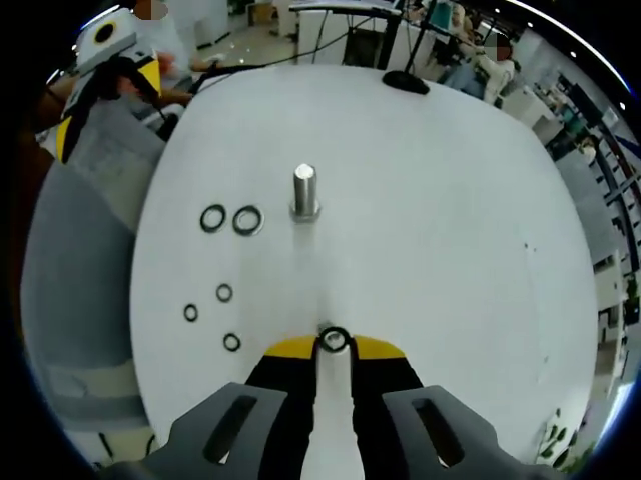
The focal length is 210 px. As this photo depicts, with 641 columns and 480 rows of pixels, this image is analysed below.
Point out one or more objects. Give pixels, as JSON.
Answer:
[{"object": "small washer", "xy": [335, 340]}]

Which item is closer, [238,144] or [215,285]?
[215,285]

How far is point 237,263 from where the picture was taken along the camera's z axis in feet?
0.64

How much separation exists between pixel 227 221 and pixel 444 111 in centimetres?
45.3

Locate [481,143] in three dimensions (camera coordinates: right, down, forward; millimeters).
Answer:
(312, -205, 312)

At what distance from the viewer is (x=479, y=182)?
0.876 ft

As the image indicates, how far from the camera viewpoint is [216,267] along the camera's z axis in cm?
19.1

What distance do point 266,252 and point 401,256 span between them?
13.5 centimetres

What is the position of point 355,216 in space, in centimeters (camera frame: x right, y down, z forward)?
(2.9, -2.9, 22.2)

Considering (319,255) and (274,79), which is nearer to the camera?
(319,255)

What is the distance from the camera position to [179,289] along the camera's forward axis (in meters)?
0.18

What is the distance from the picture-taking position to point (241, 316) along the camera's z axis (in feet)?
0.58

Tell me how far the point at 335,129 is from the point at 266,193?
14.0cm

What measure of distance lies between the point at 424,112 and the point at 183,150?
42.2 cm

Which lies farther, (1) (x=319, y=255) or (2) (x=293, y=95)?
(2) (x=293, y=95)

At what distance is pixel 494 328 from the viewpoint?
189 mm

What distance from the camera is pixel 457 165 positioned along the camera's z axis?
0.27 m

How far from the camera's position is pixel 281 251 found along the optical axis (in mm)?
202
